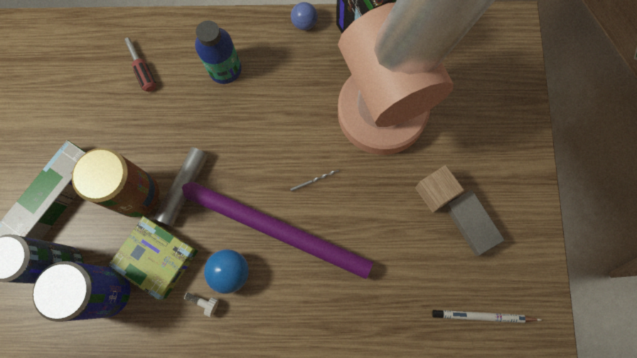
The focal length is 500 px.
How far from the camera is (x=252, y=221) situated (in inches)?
26.33

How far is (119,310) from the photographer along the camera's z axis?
0.660m

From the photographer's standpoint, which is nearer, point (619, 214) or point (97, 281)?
point (97, 281)

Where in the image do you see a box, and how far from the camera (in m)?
(474, 223), 0.663 m

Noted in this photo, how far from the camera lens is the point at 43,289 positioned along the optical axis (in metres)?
0.558

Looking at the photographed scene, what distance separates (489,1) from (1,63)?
0.707m

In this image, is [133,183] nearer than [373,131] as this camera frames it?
Yes

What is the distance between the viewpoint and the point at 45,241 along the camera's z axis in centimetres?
61.4

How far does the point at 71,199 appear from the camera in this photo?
703 millimetres

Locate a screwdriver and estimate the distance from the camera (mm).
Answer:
(141, 69), 729 mm

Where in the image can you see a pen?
[483,316]

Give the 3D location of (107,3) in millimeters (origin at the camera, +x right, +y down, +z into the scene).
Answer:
(-679, -566, 1616)

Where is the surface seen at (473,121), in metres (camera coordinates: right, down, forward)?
(0.222, -0.083, 0.719)

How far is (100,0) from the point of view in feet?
5.313

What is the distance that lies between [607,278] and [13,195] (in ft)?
4.649

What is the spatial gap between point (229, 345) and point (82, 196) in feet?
0.864

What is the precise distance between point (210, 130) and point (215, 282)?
0.225m

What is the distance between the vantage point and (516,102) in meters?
0.724

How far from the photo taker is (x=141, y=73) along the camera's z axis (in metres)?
0.727

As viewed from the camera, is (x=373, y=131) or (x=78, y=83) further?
(x=78, y=83)

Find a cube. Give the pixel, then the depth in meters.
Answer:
[439, 188], 0.655 meters
